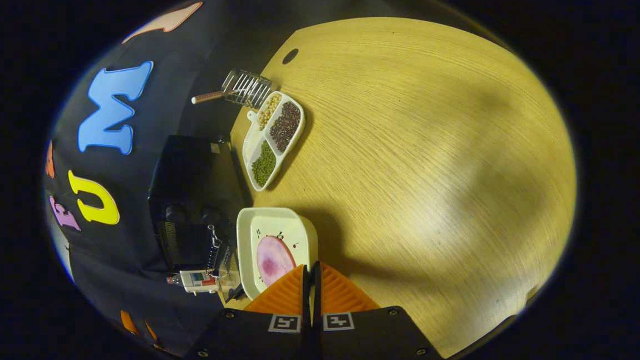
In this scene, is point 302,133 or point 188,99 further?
point 188,99

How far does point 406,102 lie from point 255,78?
296mm

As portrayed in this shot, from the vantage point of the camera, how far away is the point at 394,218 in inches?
5.30

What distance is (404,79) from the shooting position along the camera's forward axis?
134 millimetres

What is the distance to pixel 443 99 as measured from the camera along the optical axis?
108 mm

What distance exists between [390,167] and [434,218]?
61 millimetres

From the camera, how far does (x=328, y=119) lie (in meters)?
0.20

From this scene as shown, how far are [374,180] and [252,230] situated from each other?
188mm

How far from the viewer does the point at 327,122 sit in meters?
0.20

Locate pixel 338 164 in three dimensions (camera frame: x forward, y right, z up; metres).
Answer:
(0.186, 0.019, 0.019)

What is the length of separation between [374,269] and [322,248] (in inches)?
2.60

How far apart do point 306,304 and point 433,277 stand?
0.325 ft

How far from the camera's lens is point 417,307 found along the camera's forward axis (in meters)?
0.10

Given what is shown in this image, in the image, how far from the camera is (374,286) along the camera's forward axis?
13.1 cm

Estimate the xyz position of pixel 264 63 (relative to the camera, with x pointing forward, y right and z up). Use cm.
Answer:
(40.5, -15.3, 39.6)

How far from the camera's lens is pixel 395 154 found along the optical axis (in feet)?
0.47

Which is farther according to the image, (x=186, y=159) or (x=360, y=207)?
(x=186, y=159)

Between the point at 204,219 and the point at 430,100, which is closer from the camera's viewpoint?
the point at 430,100

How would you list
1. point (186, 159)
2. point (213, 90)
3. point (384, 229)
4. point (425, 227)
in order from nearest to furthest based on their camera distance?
1. point (425, 227)
2. point (384, 229)
3. point (186, 159)
4. point (213, 90)

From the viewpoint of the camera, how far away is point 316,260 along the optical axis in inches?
5.30

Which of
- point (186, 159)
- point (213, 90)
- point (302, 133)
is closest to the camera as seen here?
point (302, 133)

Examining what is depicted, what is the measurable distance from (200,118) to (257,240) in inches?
18.27

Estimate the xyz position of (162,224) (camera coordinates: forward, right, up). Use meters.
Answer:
(0.227, -0.293, -0.089)
